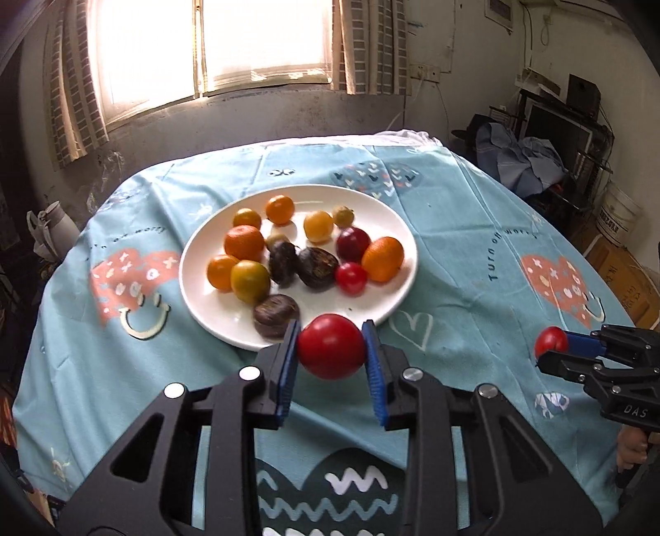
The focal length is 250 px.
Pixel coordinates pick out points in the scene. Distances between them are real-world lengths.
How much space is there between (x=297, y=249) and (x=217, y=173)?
0.323m

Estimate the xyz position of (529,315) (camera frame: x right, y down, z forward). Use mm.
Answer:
(220, 60, 213)

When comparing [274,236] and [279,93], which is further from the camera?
[279,93]

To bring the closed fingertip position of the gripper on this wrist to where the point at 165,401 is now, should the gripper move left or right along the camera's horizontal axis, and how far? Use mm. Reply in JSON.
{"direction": "left", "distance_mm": 52}

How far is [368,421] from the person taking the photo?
0.536 feet

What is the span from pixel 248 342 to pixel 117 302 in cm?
19.8

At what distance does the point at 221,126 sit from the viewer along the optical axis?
2.938 feet

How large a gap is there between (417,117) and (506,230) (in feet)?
3.329

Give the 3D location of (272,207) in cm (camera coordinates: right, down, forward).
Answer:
(-7.5, -7.0, 31.6)

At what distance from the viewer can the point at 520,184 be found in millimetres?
788

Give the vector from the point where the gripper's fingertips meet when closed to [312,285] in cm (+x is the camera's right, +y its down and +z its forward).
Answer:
(-1.7, -1.2, 10.8)

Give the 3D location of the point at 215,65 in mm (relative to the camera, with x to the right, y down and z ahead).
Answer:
(-461, -788, 714)

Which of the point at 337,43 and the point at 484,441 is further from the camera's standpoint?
the point at 337,43

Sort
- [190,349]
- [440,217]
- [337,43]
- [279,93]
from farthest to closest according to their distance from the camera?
[279,93], [337,43], [440,217], [190,349]

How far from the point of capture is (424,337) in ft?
0.707

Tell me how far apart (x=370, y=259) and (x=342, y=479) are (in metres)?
0.191

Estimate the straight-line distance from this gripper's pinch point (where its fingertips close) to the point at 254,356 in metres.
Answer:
0.103

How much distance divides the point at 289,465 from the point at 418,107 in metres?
1.360

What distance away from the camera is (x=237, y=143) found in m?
0.970

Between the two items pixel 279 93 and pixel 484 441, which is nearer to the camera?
pixel 484 441

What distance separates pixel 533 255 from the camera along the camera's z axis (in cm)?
28.1

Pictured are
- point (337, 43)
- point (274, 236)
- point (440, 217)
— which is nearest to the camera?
point (274, 236)

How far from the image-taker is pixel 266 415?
65 mm

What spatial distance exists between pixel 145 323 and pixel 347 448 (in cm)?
23.1

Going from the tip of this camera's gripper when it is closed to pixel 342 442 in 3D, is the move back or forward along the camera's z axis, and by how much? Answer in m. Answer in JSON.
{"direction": "forward", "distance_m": 0.022}

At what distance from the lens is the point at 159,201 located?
1.147 feet

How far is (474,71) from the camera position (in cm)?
91.6
